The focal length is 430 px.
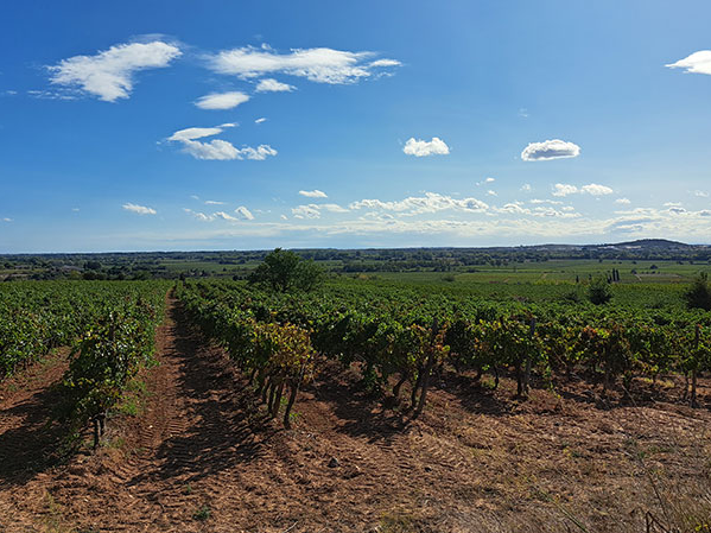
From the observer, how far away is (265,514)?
7874 mm

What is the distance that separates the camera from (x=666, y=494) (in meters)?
4.70

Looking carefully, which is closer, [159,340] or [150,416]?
[150,416]

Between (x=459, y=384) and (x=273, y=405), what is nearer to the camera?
(x=273, y=405)

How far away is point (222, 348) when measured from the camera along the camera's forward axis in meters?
24.7

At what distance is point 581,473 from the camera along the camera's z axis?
8.66m

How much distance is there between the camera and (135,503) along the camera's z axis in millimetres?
8369

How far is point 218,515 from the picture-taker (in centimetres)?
788

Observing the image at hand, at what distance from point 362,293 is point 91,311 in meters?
37.3

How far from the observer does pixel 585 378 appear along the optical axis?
57.2 ft

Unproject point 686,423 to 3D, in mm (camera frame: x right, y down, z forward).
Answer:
(9364, 4443, 11447)

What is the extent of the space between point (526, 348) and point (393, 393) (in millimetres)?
4644

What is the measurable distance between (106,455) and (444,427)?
8.25 m

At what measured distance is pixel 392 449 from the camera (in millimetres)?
10453

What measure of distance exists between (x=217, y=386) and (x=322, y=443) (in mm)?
7208

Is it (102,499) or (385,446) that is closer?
(102,499)

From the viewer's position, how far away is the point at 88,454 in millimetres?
10191

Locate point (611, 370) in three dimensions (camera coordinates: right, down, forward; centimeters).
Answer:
(892, 365, 1425)

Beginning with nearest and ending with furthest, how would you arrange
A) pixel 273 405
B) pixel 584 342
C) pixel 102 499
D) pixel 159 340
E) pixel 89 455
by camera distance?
pixel 102 499 → pixel 89 455 → pixel 273 405 → pixel 584 342 → pixel 159 340

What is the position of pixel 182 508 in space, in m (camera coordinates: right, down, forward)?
(-3.16, 4.47, 8.15)

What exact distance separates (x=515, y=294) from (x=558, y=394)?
64.9m

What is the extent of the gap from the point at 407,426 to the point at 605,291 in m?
62.7

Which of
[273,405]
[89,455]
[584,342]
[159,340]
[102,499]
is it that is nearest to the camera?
[102,499]
